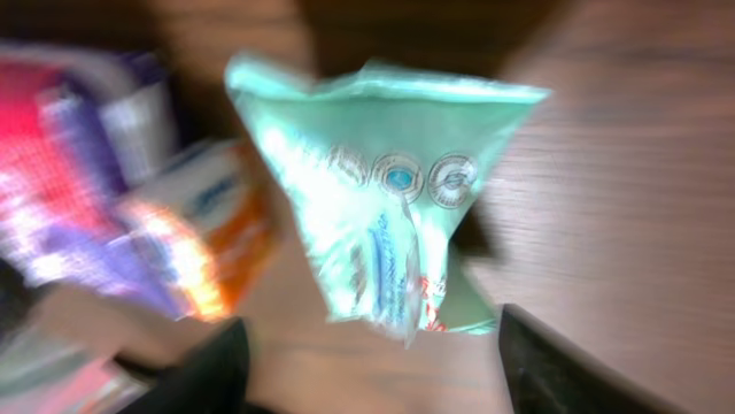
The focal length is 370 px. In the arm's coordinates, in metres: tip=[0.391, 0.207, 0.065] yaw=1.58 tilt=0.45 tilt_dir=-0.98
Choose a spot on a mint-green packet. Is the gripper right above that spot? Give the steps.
Mint-green packet: pixel (402, 130)
Going straight down, the gripper lands at: (393, 277)
Gap right in the picture ≈ -0.004 m
Gap up in the picture ≈ 0.041 m
Picture right, in the arm's axes = (cos(yaw), sin(yaw)) = (cos(1.58), sin(1.58)) = (-0.009, 1.000)
Picture up, in the arm's axes = (-sin(yaw), cos(yaw)) = (-1.000, -0.009)
Move = gap right · picture right + gap up · picture up = -0.004 · (-0.009, 1.000) + 0.041 · (-1.000, -0.009) = (-0.041, -0.004) m
New position = tip + move = (0.391, 0.207) + (-0.041, -0.004) = (0.350, 0.203) m
Distance to move = √((-0.041)² + (-0.004)²) = 0.041 m
Lined up (within 0.02 m)? 0.041 ≥ 0.02, so no
